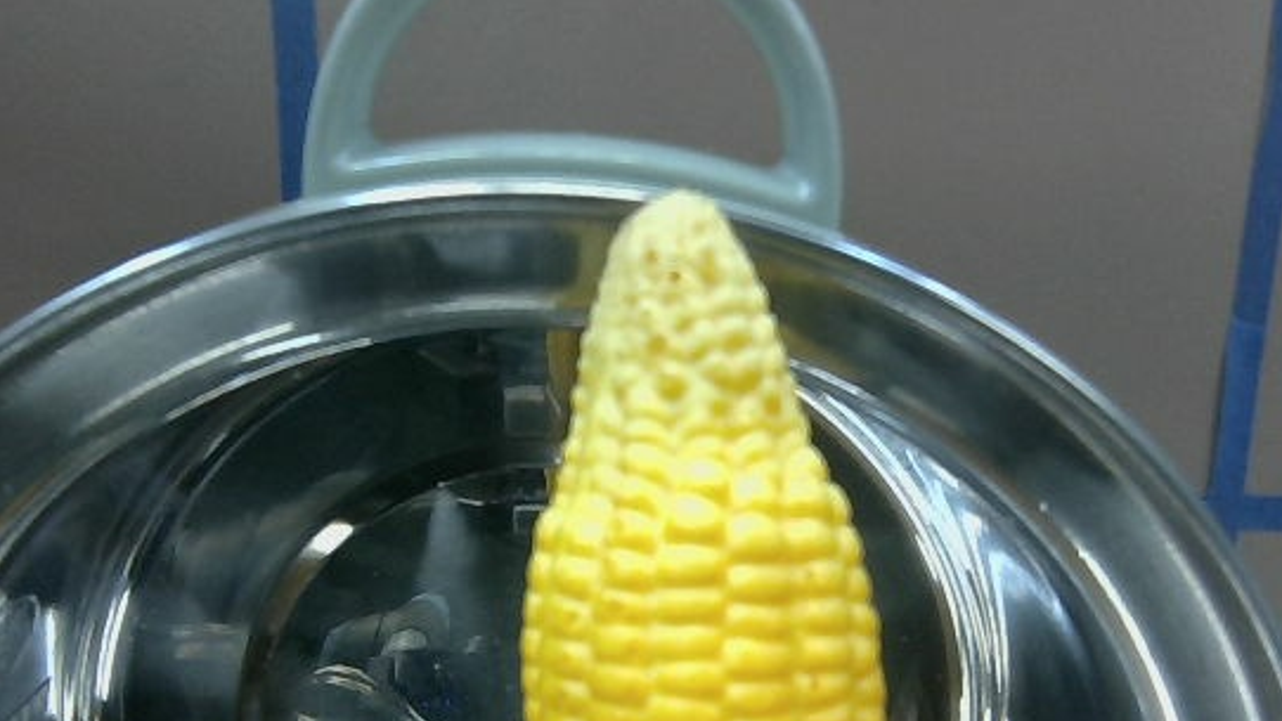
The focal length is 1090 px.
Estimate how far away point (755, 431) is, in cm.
11.9
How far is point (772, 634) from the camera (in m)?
0.12
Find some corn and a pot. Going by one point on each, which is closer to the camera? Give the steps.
Corn: pixel (703, 684), depth ≈ 11.4 cm
Pot: pixel (188, 551), depth ≈ 23.1 cm
Comparison: 11.4 < 23.1
Closer to the camera: corn
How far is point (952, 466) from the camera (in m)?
0.16
